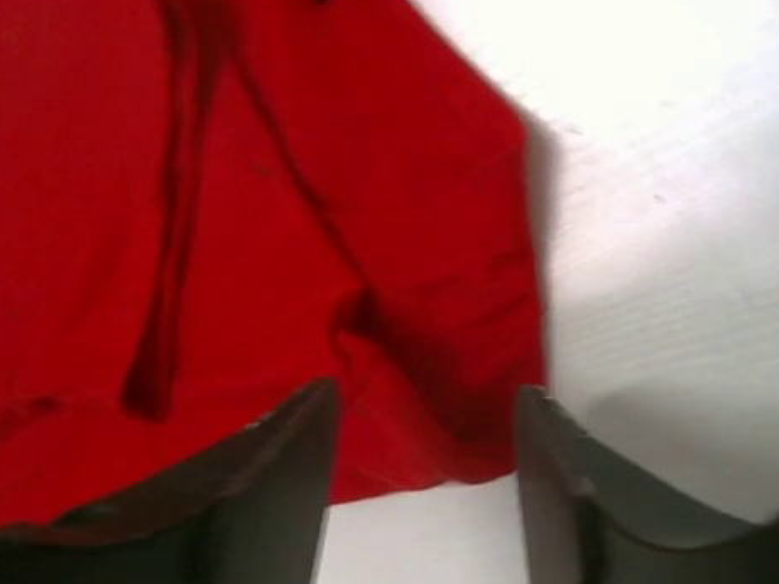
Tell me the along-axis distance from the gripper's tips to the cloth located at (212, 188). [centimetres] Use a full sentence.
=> The along-axis distance from the fingertips to the cloth located at (212, 188) works out to 9.6cm.
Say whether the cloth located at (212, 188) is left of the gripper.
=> Yes
